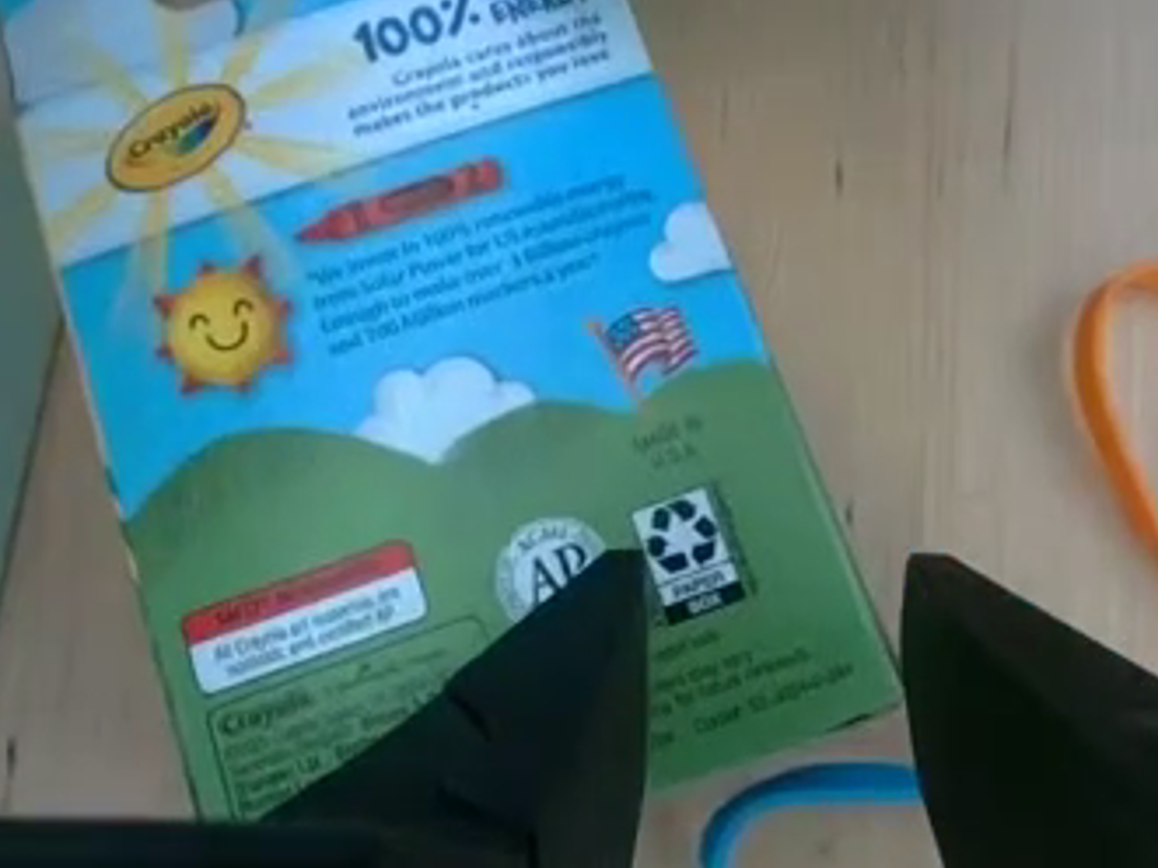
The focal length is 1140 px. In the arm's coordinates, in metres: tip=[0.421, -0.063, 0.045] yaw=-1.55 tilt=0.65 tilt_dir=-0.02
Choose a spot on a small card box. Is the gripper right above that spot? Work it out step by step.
Small card box: pixel (421, 376)
Where the gripper would land: (757, 609)
Offset right in the image ~ -0.035 m
Offset up in the image ~ 0.025 m
Image right, in the arm's axes = (cos(yaw), sin(yaw)) = (cos(-1.55), sin(-1.55)) = (0.021, -1.000)
Image up, in the arm's axes = (-sin(yaw), cos(yaw)) = (1.000, 0.021)
Move = offset right * image right + offset up * image up = -0.035 * (0.021, -1.000) + 0.025 * (1.000, 0.021) = (0.024, 0.036) m
Goal = tip + move = (0.421, -0.063) + (0.024, 0.036) = (0.445, -0.027) m
Length of the move = sqrt(0.024**2 + 0.036**2) = 0.043 m
Lined up (within 0.02 m)? 0.043 >= 0.02, so no
